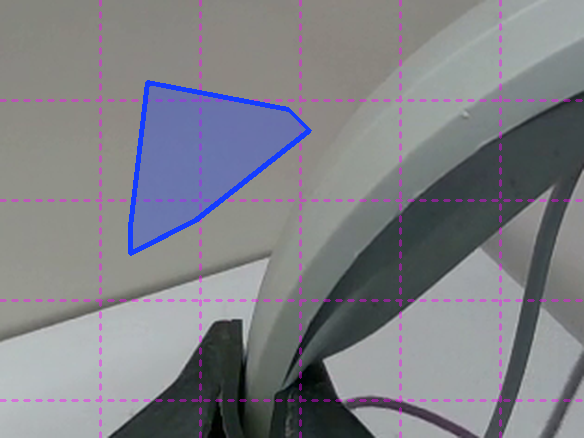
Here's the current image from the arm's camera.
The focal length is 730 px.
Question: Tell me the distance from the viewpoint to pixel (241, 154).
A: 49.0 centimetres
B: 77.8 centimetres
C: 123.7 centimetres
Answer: B

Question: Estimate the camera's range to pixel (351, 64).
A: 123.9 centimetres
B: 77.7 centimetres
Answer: B

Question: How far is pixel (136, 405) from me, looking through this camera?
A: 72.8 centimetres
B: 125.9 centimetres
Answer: A

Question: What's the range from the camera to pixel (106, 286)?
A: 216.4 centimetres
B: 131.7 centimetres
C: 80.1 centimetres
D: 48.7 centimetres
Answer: C

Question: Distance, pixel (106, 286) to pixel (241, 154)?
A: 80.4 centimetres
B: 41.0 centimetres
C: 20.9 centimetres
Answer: C

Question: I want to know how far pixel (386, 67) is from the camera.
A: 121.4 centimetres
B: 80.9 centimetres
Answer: B

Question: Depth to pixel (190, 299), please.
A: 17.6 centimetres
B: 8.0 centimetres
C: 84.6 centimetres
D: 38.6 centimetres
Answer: C

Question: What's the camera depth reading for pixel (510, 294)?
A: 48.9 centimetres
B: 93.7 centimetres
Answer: B

